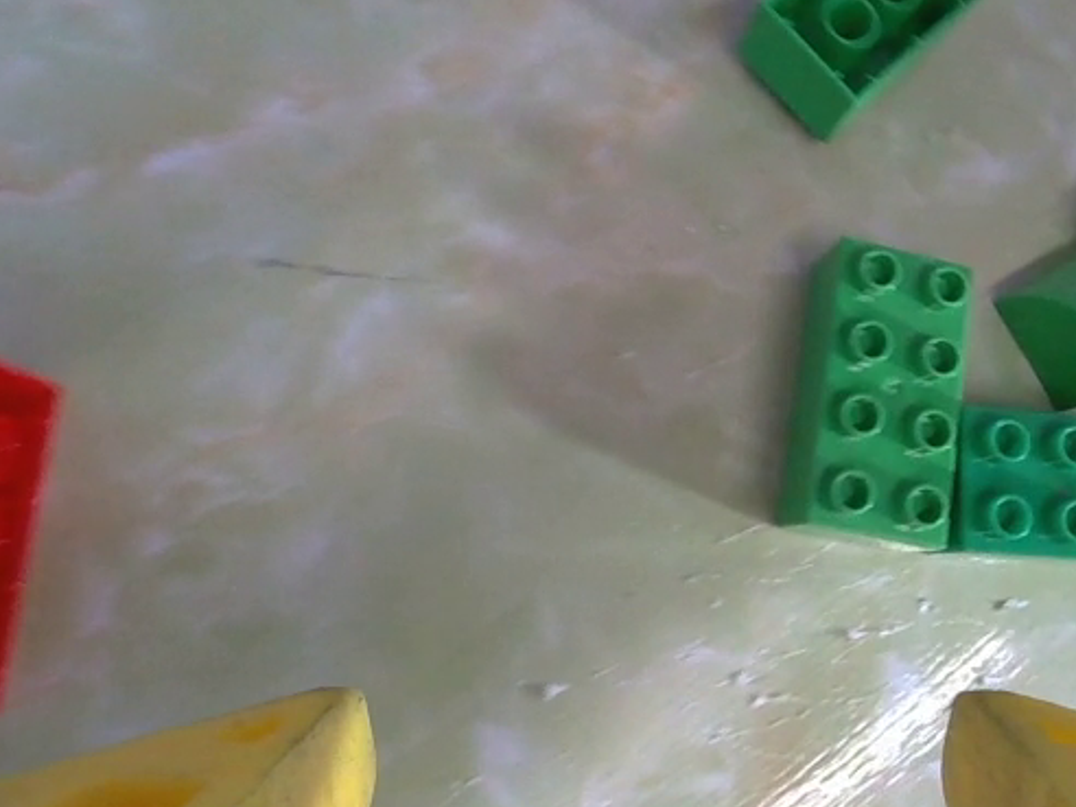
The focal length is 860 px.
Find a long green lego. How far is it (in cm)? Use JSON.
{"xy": [873, 455], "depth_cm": 17.9}
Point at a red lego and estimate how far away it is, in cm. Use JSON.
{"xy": [3, 410], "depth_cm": 15.5}
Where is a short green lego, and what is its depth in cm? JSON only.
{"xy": [1053, 486], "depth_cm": 18.6}
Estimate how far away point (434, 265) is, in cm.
19.0
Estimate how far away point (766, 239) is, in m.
0.205
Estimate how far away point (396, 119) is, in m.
0.194
